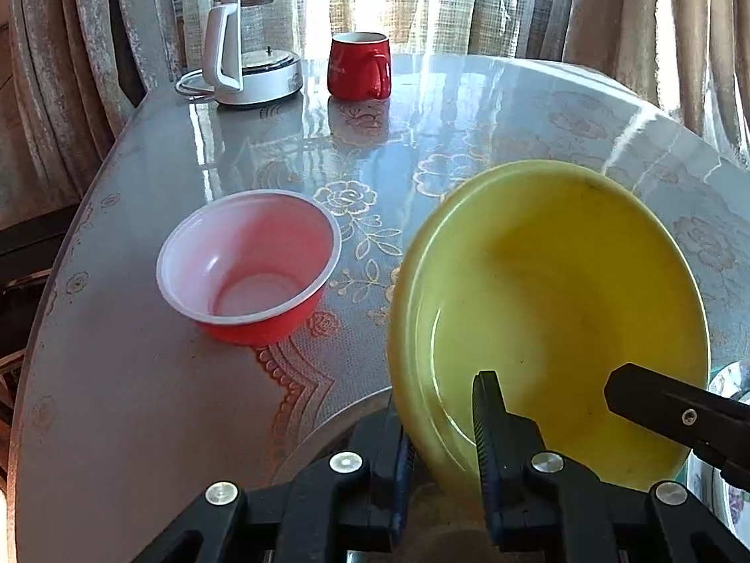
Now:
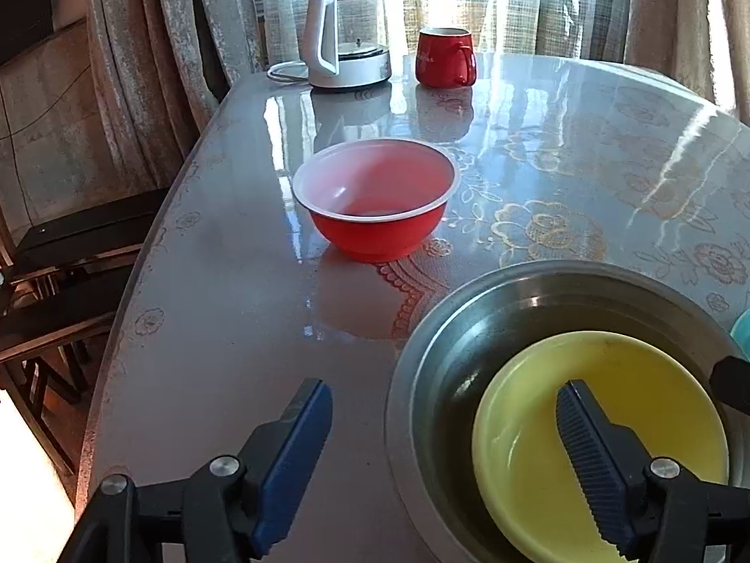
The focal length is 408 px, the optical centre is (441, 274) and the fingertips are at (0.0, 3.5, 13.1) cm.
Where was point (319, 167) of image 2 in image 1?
[190, 237]
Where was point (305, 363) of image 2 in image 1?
[184, 482]
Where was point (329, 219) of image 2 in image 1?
[194, 320]
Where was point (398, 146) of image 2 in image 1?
[279, 203]
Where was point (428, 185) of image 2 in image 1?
[307, 257]
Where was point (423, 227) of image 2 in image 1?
[300, 314]
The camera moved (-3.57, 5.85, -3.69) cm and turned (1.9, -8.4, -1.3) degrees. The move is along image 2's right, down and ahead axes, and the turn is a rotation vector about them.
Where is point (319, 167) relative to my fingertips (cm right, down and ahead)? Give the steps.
Match in image 1: (190, 237)
Lens distortion: large, but it has little effect on this depth
Without the rotation = (190, 237) rotated by (-1.9, 8.4, 1.3) degrees = (267, 248)
Shift in y = 248 - 167 = 81 px
Pixels from centre = 248 - 274 = -26 px
Depth = (focal length * move down - pixels from centre * move ahead) / shift = (408 * 5.85 - (-26) * (-3.69)) / 81 = (2386.8 - 95.94) / 81 = 2290.86 / 81 = 28.3 cm
Right of the camera ≈ -8.9 cm
Down from the camera ≈ -7.8 cm
Offset = (right, down, depth) - fingertips = (-8.9, -7.8, 28.3) - (0.0, 3.5, 13.1) = (-8.9, -11.3, 15.2) cm
Between the fingers? no
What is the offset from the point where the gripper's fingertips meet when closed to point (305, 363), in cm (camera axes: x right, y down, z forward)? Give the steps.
Match in image 1: (184, 482)
Lens distortion: too large to triangulate
Depth ≈ 22.0 cm
Right of the camera ≈ -7.8 cm
Down from the camera ≈ 5.1 cm
Offset = (right, down, depth) - fingertips = (-7.8, 5.1, 22.0) - (0.0, 3.5, 13.1) = (-7.8, 1.6, 8.9) cm
Between the fingers? no
